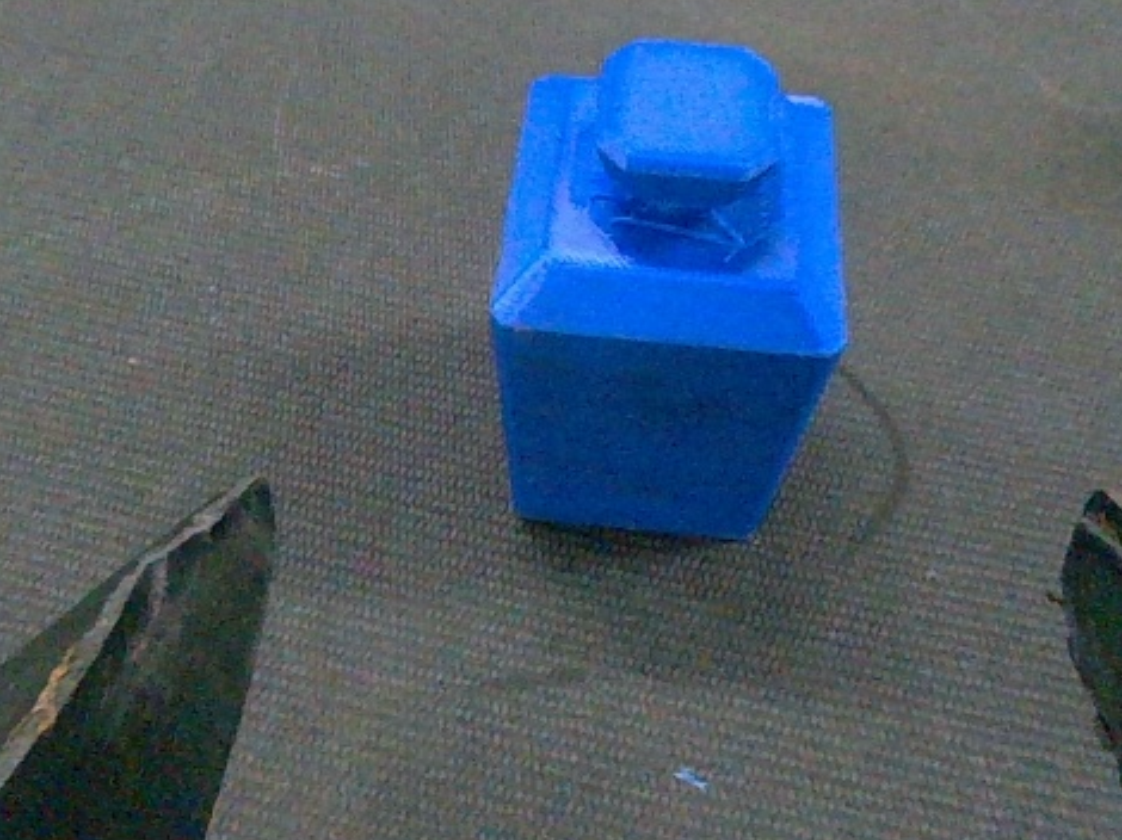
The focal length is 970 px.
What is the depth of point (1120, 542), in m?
0.093
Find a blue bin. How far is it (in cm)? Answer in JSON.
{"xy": [669, 304], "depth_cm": 12.5}
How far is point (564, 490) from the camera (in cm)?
16.8
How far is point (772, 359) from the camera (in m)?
0.127
